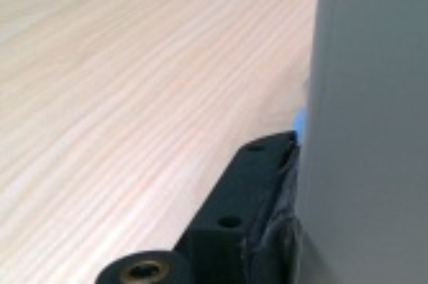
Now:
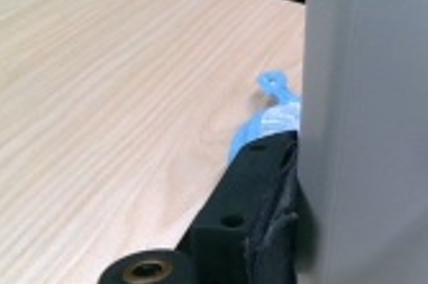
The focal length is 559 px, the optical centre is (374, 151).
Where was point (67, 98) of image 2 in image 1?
[135, 78]
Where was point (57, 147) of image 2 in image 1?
[128, 123]
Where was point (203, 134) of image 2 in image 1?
[262, 116]
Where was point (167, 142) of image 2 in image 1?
[229, 122]
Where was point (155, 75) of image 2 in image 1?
[214, 59]
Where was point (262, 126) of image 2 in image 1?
hidden
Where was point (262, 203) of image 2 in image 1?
on the gripper
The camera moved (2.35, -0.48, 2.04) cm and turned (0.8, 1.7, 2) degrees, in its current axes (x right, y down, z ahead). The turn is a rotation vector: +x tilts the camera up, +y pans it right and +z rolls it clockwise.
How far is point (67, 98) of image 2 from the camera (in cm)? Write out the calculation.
Match in image 1: (135, 78)
Lens distortion: small
Without the rotation = (135, 78) rotated by (-0.8, -1.7, -2) degrees = (113, 94)
Parallax in x = 113 − 67 = 46 px
Pixels from centre = 113 − 374 = -261 px
Depth = (focal length × move right − pixels from centre × move ahead) ÷ parallax = (559 × 2.35 − (-261) × 2.04) ÷ 46 = (1313.65 − (-532.44)) ÷ 46 = 1846.09 ÷ 46 = 40.1 cm
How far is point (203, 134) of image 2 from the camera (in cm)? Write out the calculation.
Match in image 1: (262, 116)
Lens distortion: small
Without the rotation = (262, 116) rotated by (-0.8, -1.7, -2) degrees = (244, 128)
Parallax in x = 244 − 203 = 41 px
Pixels from centre = 244 − 374 = -130 px
Depth = (focal length × move right − pixels from centre × move ahead) ÷ parallax = (559 × 2.35 − (-130) × 2.04) ÷ 41 = (1313.65 − (-265.2)) ÷ 41 = 1578.85 ÷ 41 = 38.5 cm
